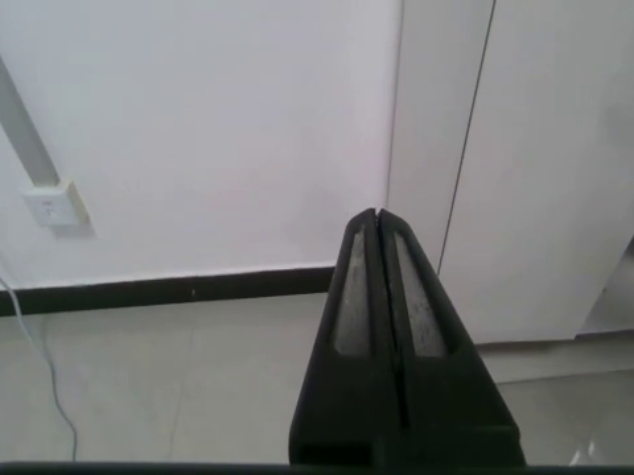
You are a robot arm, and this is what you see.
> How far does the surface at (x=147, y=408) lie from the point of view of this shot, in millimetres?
805 millimetres
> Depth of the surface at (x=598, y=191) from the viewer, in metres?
0.556 metres
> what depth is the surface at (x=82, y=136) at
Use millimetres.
741 millimetres
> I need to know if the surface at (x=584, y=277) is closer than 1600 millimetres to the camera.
yes
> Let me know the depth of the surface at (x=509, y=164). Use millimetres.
518 millimetres
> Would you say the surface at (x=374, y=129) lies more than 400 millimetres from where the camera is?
yes
